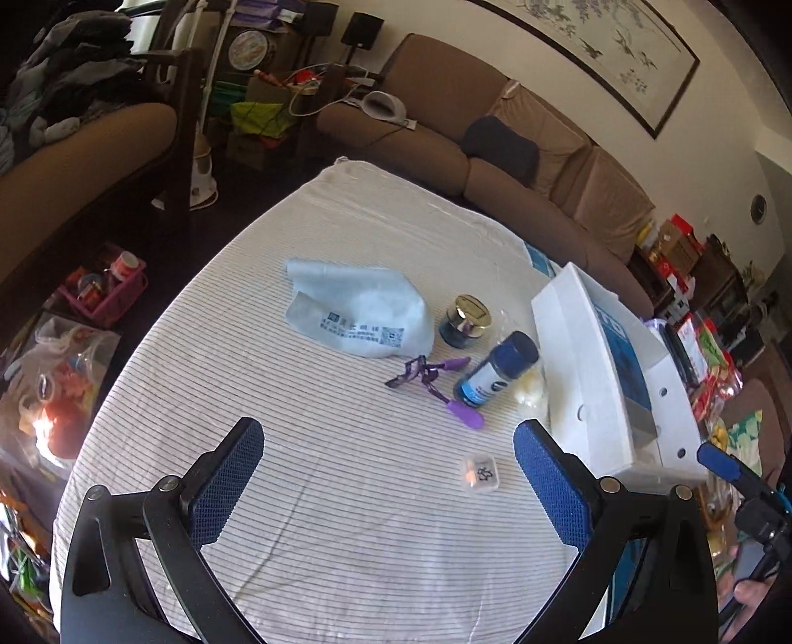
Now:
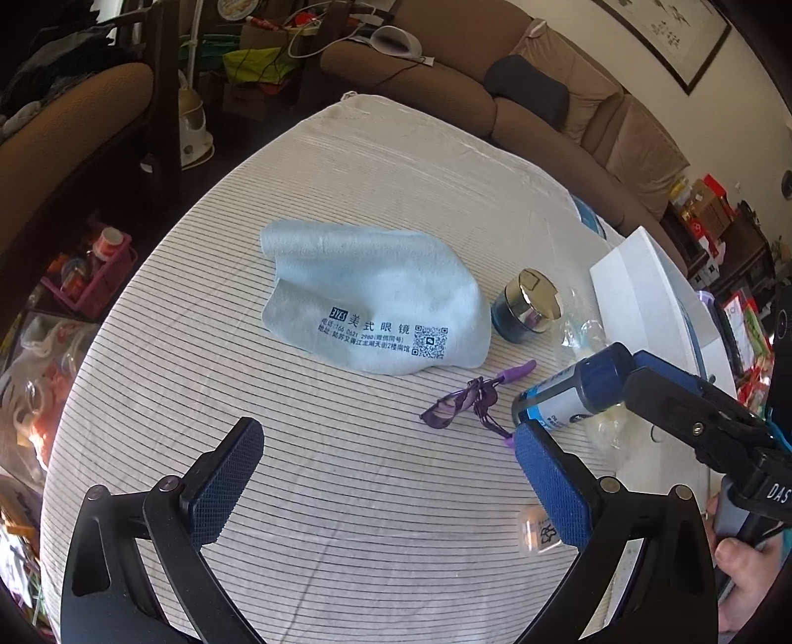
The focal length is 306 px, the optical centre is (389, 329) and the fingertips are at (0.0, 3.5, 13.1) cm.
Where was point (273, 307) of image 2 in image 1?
[292, 309]
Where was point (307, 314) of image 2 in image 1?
[313, 315]
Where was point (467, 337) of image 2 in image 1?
[417, 334]
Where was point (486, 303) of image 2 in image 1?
[431, 315]
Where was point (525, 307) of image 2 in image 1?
[461, 320]
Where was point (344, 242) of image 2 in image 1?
[339, 272]
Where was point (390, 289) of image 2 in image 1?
[367, 304]
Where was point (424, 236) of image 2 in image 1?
[390, 271]
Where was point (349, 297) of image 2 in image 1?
[341, 307]
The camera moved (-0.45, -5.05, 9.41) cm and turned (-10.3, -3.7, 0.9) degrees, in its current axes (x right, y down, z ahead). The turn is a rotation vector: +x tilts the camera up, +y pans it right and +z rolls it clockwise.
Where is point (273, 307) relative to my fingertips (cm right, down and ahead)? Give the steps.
Match in image 1: (292, 309)
Lens distortion: small
With the camera's turn undone = (292, 309) rotated by (10.3, 3.7, -0.9) degrees = (310, 255)
Disparity in y = 255 - 307 = -52 px
Pixels from centre = 255 - 329 = -74 px
Depth = (focal length * move down - pixels from centre * move ahead) / disparity = (306 * (-5.05) - (-74) * 9.41) / (-52) = (-1545.3 - (-696.34)) / (-52) = -848.96 / (-52) = 16.3 cm
Right of the camera ~ -6.6 cm
Down from the camera ~ -1.2 cm
Offset = (right, down, depth) - fingertips = (-6.6, -1.2, 16.3) - (0.0, 3.5, 13.1) = (-6.6, -4.7, 3.2) cm
Between the fingers? no
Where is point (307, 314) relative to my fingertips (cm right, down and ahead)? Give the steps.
Match in image 1: (313, 315)
Lens distortion: small
With the camera's turn undone = (313, 315) rotated by (10.3, 3.7, -0.9) degrees = (331, 260)
Disparity in y = 260 - 314 = -54 px
Pixels from centre = 260 - 329 = -69 px
Depth = (focal length * move down - pixels from centre * move ahead) / disparity = (306 * (-5.05) - (-69) * 9.41) / (-54) = (-1545.3 - (-649.29)) / (-54) = -896.01 / (-54) = 16.6 cm
Right of the camera = (x - centre x) * depth / focal length = (307 - 389) * 16.6 / 306 = -4.4 cm
Down from the camera = (y - centre y) * depth / focal length = (314 - 329) * 16.6 / 306 = -0.8 cm
Offset = (right, down, depth) - fingertips = (-4.4, -0.8, 16.6) - (0.0, 3.5, 13.1) = (-4.4, -4.3, 3.5) cm
Between the fingers? no
